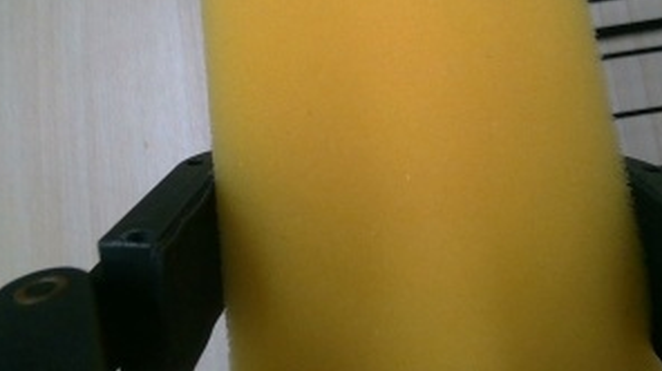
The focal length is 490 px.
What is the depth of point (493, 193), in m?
0.076
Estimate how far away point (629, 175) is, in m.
0.082
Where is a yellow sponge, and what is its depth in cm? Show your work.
Pixel: (434, 289)
Opposite edges: (218, 177), (612, 139)
Size in pixels = sqrt((612 - 218)**2 + (177 - 139)**2) = 396 px
Actual size ~ 6.4 cm
Depth = focal length * actual size / size in pixels = 490 * 6.4 / 396 = 7.9 cm
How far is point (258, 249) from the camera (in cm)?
7.6
